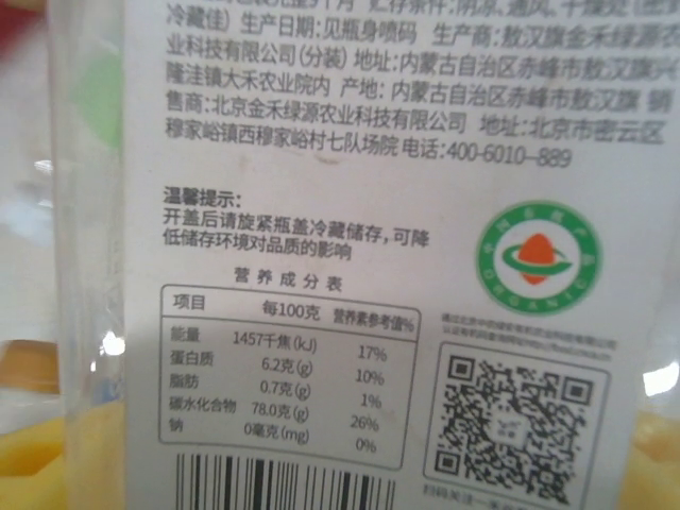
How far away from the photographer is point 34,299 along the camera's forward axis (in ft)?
0.799

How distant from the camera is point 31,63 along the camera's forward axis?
0.278m

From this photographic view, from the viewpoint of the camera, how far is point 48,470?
0.061 metres

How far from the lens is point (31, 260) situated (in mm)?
249

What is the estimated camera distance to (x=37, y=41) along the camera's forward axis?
0.917ft

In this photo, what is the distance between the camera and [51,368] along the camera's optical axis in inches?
7.88

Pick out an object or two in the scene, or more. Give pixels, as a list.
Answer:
- white-label bottle (352, 267)

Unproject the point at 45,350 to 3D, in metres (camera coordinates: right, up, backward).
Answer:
(-0.141, -0.045, -0.200)

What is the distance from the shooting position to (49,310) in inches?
9.44

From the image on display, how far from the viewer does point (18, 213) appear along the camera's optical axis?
7.93 inches
